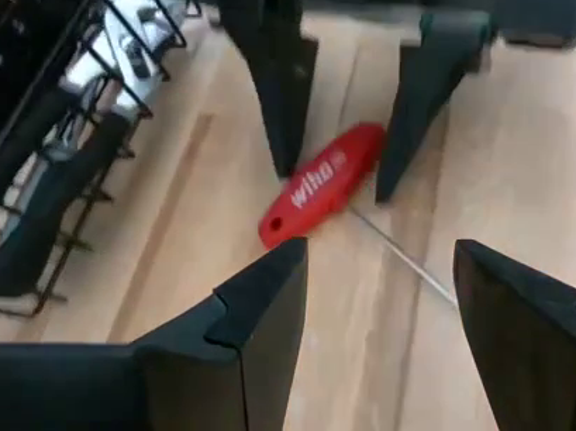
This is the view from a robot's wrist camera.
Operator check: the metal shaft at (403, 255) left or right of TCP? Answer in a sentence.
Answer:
Aligning the TCP with the metal shaft at (403, 255) requires a shift to the right.
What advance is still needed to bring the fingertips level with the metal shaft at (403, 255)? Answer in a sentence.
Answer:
Only counting the approach direction, the metal shaft at (403, 255) is forward of the fingertip plane by 8.1 centimeters.
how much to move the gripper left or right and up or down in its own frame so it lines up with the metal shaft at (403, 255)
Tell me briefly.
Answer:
It's 1.7 centimeters to the right and 4.4 centimeters down.
